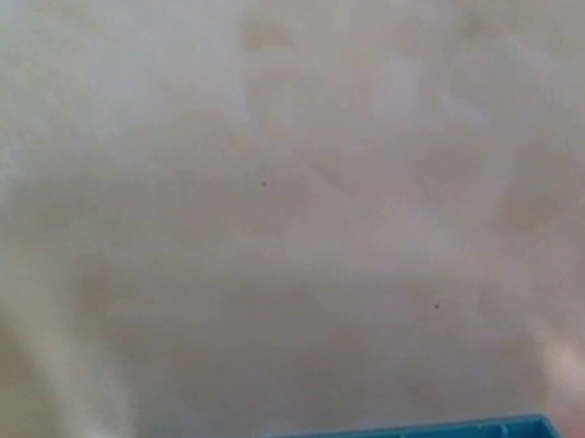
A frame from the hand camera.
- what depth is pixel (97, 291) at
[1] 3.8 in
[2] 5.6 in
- 1
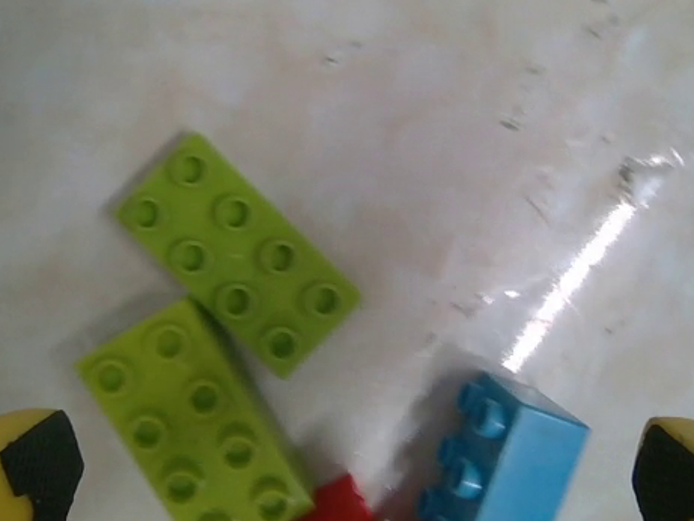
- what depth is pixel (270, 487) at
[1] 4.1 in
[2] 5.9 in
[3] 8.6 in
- 2
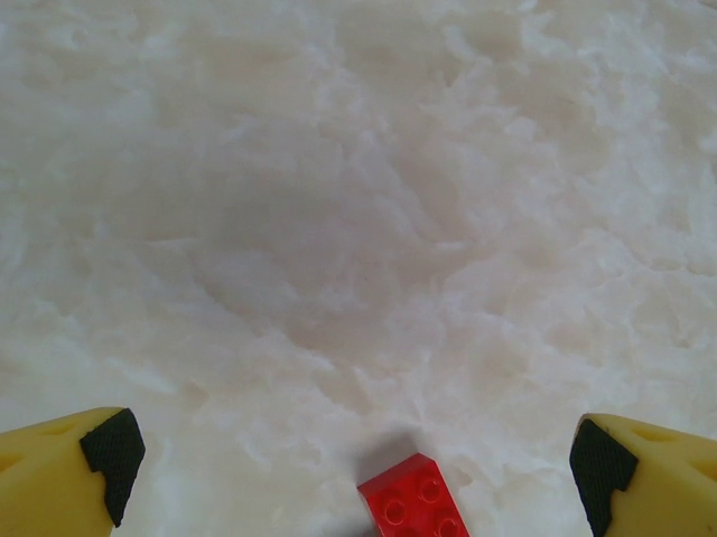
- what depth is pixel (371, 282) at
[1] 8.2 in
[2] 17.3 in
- 1
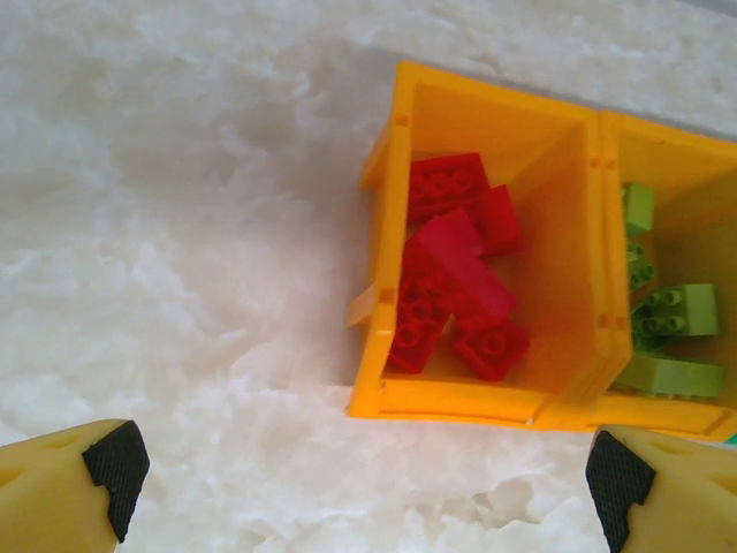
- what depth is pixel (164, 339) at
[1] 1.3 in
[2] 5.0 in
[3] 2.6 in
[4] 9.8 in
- 4
